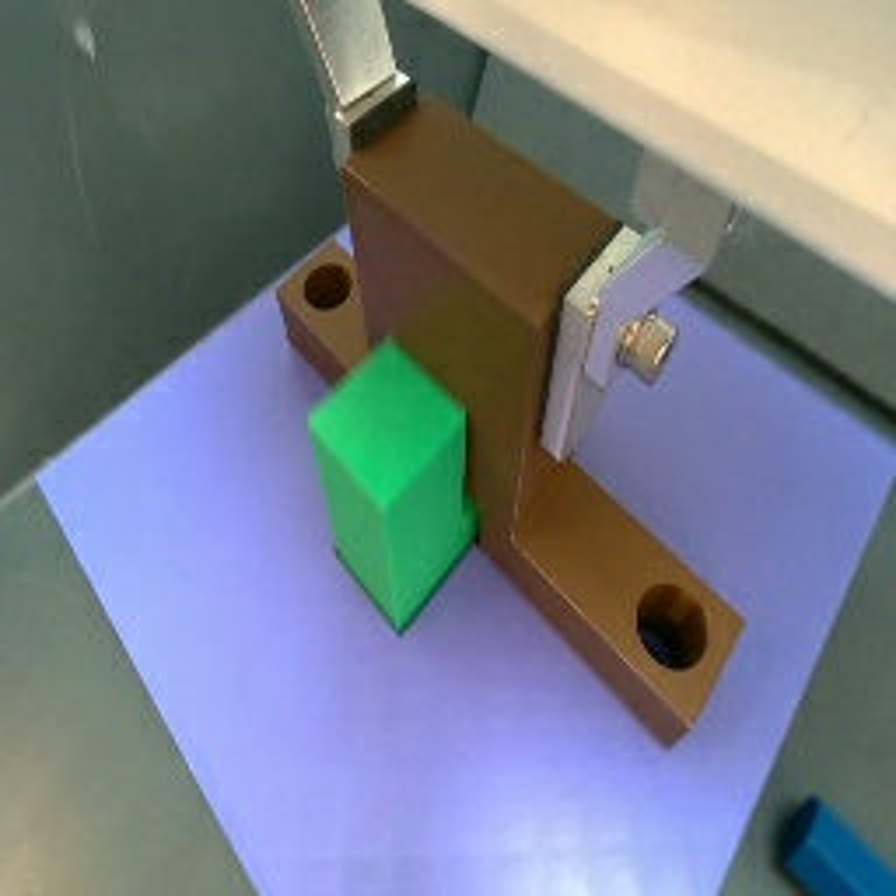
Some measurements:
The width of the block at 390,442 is 3.8 centimeters.
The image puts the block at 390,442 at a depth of 14.1 centimeters.
